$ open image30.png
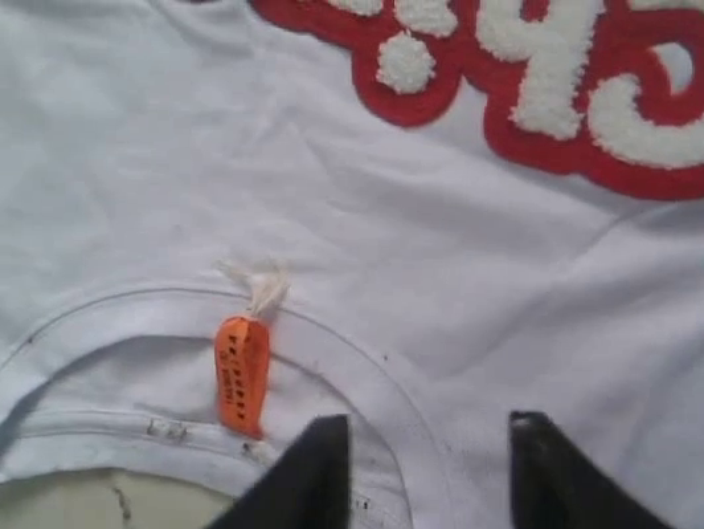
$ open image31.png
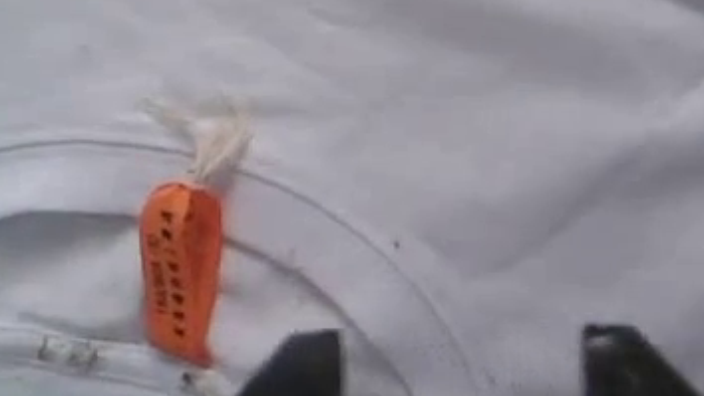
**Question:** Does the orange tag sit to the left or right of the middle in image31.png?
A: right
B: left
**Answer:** B

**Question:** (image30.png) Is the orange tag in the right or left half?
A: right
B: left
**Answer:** B

